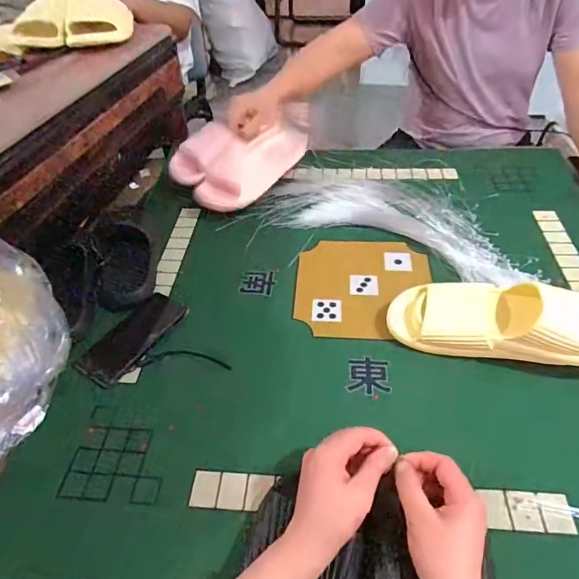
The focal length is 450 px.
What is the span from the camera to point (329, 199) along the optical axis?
2.877 ft

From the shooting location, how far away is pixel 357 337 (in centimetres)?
64.5

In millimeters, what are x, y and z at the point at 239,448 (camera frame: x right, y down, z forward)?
(-58, 187, 524)

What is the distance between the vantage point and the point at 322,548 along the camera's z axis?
37.6cm

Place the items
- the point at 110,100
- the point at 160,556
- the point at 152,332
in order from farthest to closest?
1. the point at 110,100
2. the point at 152,332
3. the point at 160,556

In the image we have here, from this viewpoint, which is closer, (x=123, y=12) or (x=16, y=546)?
(x=16, y=546)

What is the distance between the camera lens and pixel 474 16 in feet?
3.330

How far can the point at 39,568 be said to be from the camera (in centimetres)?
45.0

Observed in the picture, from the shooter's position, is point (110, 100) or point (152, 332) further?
point (110, 100)

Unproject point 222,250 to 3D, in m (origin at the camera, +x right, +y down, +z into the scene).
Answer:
(-0.116, -0.067, 0.775)

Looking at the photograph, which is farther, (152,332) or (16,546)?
(152,332)

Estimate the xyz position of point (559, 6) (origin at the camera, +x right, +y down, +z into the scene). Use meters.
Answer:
(0.587, -0.615, 0.969)

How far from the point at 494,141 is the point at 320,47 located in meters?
0.527

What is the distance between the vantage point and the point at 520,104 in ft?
3.609

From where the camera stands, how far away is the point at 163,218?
85.6 cm

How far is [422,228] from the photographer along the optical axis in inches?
30.65

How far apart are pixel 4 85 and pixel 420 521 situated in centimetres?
84.0

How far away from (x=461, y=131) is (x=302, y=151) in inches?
20.80

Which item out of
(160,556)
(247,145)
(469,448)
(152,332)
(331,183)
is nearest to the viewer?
(160,556)

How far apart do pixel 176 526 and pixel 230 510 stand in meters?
0.059

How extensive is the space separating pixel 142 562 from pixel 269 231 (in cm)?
53.9

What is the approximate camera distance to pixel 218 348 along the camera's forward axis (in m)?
0.625

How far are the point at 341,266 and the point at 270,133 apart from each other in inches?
12.64
